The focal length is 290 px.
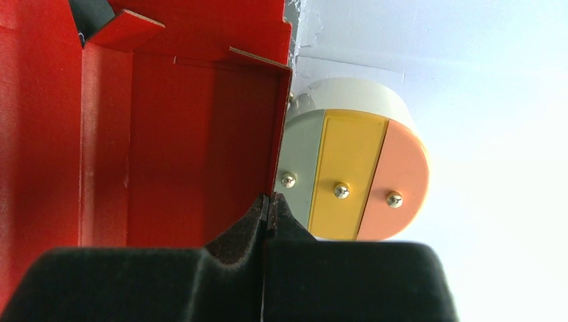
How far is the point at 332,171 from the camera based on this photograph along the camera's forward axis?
409 millimetres

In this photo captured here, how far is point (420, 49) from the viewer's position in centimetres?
59.4

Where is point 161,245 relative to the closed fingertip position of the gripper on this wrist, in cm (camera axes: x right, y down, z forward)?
(-5.9, 2.7, 0.9)

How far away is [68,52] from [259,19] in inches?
3.04

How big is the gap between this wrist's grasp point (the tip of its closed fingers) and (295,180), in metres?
0.279

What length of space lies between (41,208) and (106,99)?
2.07 inches

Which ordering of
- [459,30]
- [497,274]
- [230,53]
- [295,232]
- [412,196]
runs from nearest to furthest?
[295,232] → [230,53] → [412,196] → [459,30] → [497,274]

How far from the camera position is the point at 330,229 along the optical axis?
1.528 feet

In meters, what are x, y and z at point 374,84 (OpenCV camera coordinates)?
(0.148, -0.132, 0.480)

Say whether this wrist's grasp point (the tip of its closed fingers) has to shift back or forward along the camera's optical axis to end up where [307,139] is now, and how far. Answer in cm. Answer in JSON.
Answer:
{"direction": "forward", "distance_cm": 24.3}

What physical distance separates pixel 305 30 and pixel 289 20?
0.099 metres

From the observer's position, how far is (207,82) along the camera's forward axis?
14.1 cm

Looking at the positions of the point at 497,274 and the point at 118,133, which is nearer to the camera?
the point at 118,133

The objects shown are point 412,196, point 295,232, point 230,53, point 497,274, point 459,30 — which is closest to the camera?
point 295,232

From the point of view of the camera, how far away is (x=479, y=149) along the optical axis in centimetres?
60.9

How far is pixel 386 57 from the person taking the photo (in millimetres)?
607

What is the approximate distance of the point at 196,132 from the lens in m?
0.145

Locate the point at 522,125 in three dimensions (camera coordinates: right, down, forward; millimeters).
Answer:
(490, -80, 591)

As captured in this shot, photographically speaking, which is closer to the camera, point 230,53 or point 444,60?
point 230,53

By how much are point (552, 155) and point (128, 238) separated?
0.777 meters

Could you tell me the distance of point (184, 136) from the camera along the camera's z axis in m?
0.145

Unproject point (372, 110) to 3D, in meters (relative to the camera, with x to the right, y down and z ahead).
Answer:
(0.113, -0.069, 0.374)

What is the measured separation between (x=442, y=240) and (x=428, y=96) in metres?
0.324

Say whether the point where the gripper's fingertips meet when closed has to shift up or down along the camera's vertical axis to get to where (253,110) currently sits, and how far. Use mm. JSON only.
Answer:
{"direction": "up", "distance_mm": 43}

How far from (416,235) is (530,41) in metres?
0.451

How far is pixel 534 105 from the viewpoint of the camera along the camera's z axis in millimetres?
581

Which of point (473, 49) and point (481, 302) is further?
point (481, 302)
